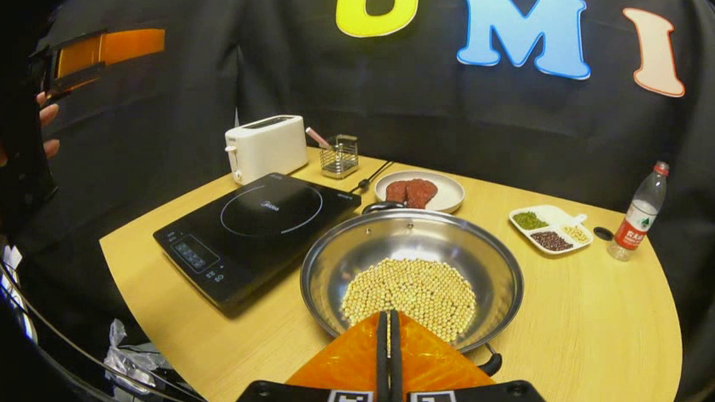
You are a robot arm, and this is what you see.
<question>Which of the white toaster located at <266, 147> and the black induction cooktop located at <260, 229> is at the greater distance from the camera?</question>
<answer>white toaster</answer>
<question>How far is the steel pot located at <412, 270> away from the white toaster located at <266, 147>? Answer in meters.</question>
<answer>0.494</answer>
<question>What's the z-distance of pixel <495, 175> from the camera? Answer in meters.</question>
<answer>0.698</answer>
